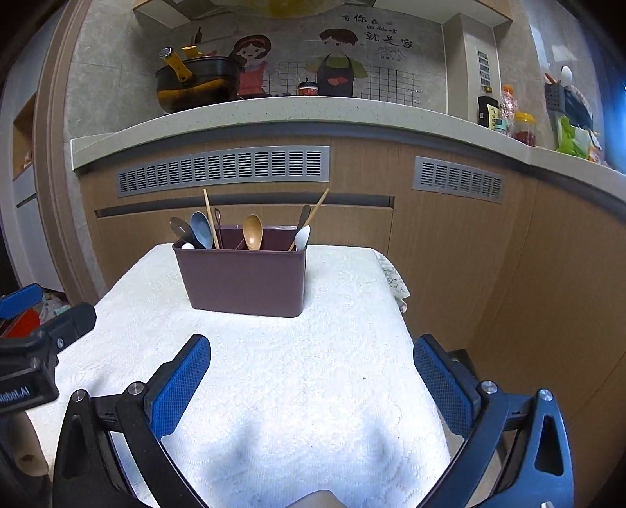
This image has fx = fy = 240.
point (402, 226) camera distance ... 54.2 cm
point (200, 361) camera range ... 9.4 cm
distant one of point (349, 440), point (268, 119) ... point (268, 119)
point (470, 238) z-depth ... 54.7 cm
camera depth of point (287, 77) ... 81.3 cm
